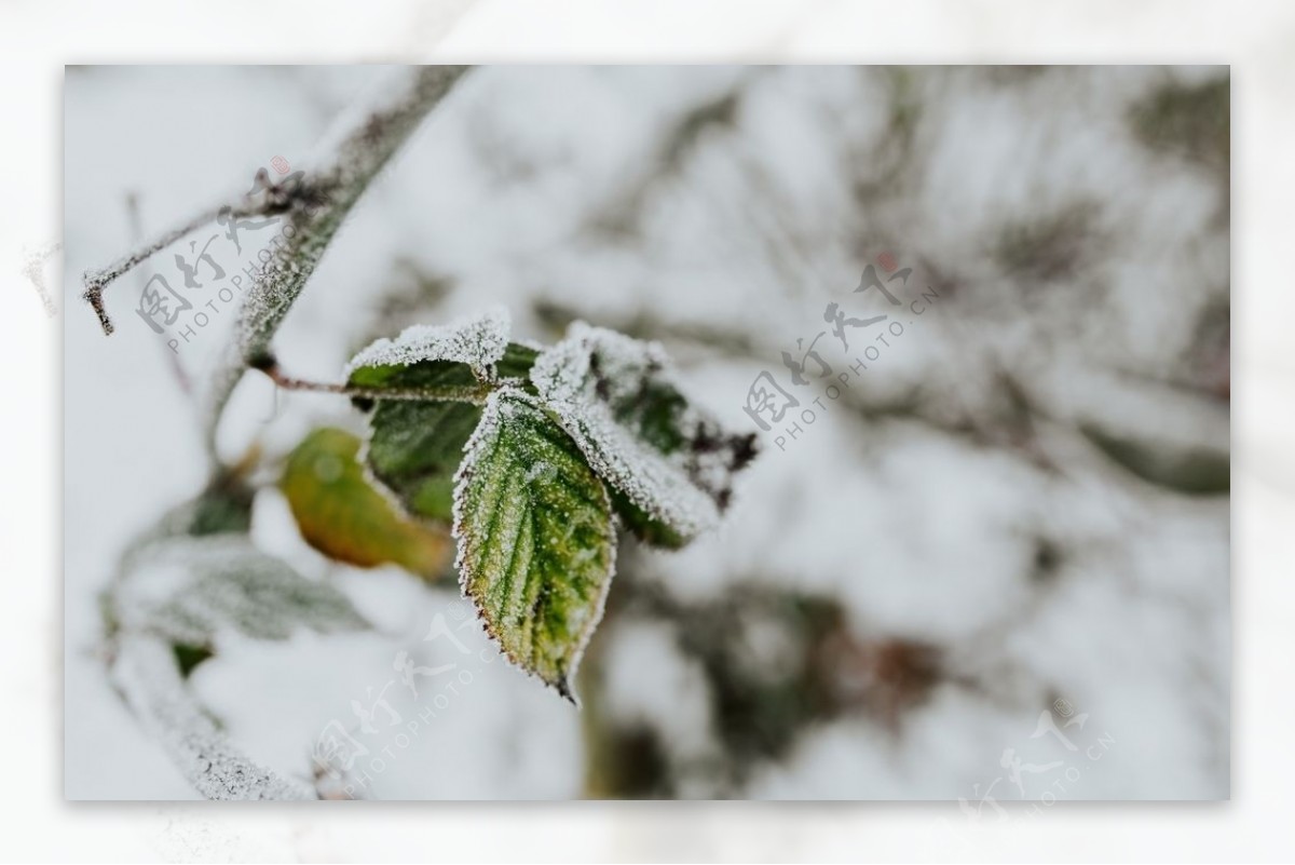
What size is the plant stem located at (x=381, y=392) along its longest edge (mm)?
33
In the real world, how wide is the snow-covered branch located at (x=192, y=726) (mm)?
9
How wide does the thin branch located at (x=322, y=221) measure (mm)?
8
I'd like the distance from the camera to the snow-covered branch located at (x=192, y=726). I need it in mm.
311
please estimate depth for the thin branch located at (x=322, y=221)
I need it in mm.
301
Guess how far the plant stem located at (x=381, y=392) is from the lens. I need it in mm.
285
